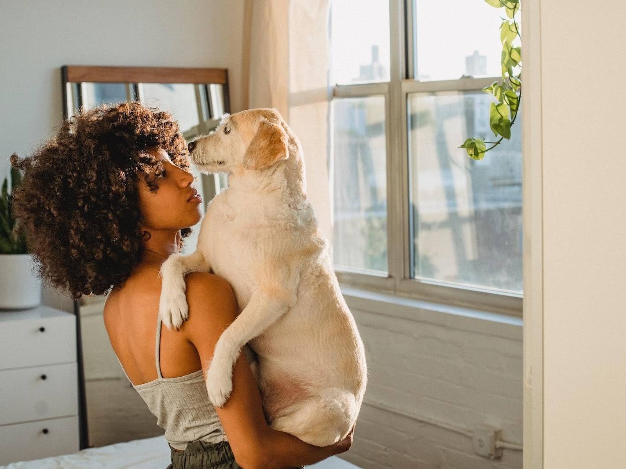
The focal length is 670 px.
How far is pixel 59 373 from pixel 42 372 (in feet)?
0.22

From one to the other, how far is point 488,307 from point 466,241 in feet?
0.94

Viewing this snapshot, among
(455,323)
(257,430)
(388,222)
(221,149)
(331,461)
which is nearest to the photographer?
(257,430)

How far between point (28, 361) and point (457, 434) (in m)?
1.74

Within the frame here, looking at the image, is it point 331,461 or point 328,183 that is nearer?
point 331,461

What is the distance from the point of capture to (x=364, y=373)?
127cm

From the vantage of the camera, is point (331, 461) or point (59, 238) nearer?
point (59, 238)

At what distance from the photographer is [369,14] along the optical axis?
307cm

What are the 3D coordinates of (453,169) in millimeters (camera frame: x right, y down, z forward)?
(572, -264, 2738)

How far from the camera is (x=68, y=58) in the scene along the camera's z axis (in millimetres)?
3134

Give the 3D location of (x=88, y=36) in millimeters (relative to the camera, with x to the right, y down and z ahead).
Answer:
(-1058, -934, 3174)

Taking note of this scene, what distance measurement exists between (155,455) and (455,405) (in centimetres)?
114

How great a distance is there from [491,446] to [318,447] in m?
1.46

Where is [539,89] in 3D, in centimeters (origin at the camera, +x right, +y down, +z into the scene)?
(26, -16, 76)

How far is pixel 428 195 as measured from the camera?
2852mm

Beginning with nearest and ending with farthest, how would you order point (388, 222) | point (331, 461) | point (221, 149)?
point (221, 149) < point (331, 461) < point (388, 222)

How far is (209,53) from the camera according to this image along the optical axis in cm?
350

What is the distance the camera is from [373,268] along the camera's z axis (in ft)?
10.4

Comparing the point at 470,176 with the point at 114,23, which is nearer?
the point at 470,176

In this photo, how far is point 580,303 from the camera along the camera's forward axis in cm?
74

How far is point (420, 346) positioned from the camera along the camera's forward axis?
2704 millimetres

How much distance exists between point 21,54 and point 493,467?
264 cm

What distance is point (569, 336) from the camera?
2.47ft
